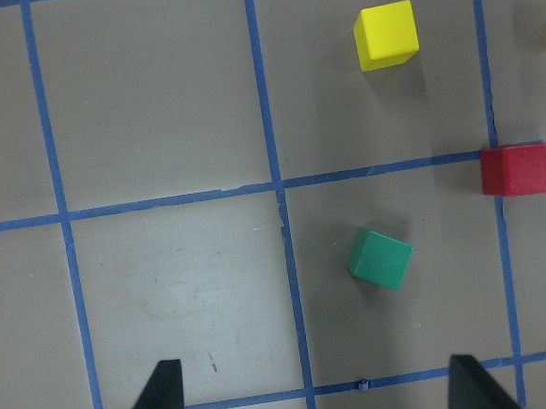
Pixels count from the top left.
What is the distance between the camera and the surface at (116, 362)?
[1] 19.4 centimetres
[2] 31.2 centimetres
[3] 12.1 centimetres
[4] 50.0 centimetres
4
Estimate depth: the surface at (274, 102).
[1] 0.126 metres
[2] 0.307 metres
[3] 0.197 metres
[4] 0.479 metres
4
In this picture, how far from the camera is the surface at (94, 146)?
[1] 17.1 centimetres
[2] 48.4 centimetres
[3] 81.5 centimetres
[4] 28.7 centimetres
2
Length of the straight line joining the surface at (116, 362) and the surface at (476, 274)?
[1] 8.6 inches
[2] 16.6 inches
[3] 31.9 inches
2
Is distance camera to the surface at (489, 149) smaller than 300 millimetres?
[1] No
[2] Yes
1
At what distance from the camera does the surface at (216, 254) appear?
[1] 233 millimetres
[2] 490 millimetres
2
